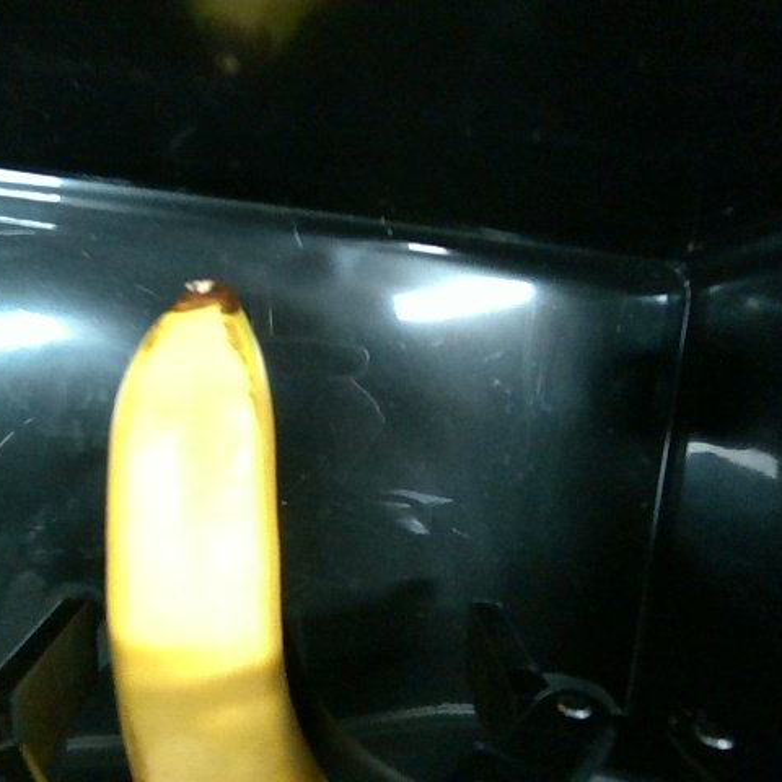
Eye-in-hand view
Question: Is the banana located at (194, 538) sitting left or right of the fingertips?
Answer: left

